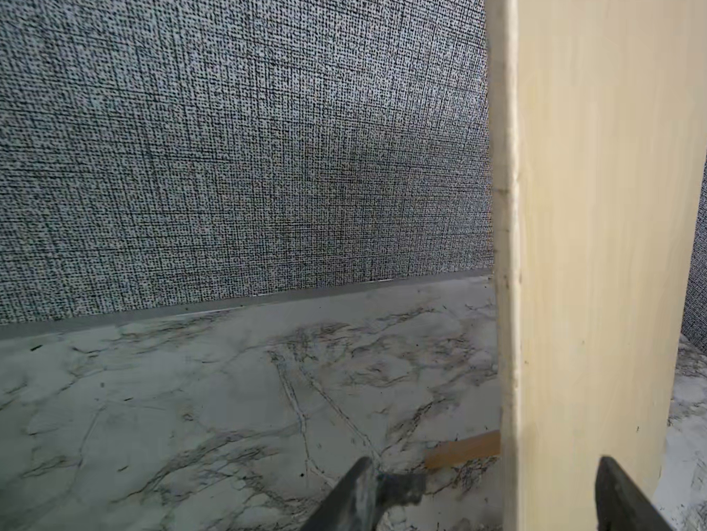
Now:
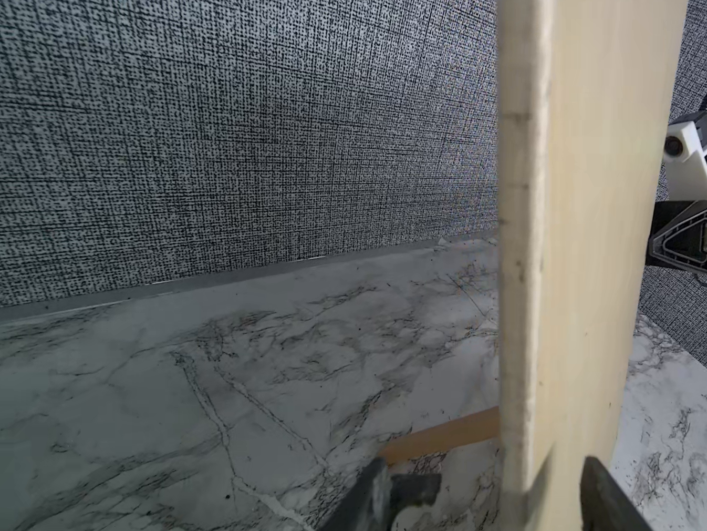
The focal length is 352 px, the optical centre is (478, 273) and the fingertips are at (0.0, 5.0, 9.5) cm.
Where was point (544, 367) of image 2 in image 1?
[530, 350]
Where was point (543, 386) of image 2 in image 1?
[530, 365]
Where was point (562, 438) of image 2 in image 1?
[557, 421]
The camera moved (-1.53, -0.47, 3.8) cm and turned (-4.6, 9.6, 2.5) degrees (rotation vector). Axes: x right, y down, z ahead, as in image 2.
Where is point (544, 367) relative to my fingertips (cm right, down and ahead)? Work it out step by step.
Same point in image 1: (530, 350)
Lens distortion: small
Without the rotation = (530, 350) rotated by (4.6, -9.6, -2.5) degrees = (473, 319)
Parallax in x = 473 − 544 = -71 px
Pixels from centre = 473 − 478 = -5 px
Depth = (focal length × move right − pixels from centre × move ahead) / parallax = (352 × (-1.53) − (-5) × 3.8) / (-71) = (-538.56 − (-19)) / (-71) = -519.56 / (-71) = 7.3 cm
Right of the camera ≈ 1.4 cm
Down from the camera ≈ 1.8 cm
Offset = (right, down, depth) − fingertips = (1.4, 1.8, 7.3) − (0.0, 5.0, 9.5) = (1.4, -3.2, -2.2) cm
Between the fingers? no
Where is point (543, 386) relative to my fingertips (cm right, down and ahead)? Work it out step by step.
Same point in image 1: (530, 365)
Lens distortion: small
Without the rotation = (530, 365) rotated by (4.6, -9.6, -2.5) degrees = (473, 333)
Parallax in x = 473 − 543 = -70 px
Pixels from centre = 473 − 478 = -5 px
Depth = (focal length × move right − pixels from centre × move ahead) / parallax = (352 × (-1.53) − (-5) × 3.8) / (-70) = (-538.56 − (-19)) / (-70) = -519.56 / (-70) = 7.4 cm
Right of the camera ≈ 1.4 cm
Down from the camera ≈ 2.2 cm
Offset = (right, down, depth) − fingertips = (1.4, 2.2, 7.4) − (0.0, 5.0, 9.5) = (1.4, -2.8, -2.1) cm
Between the fingers? no
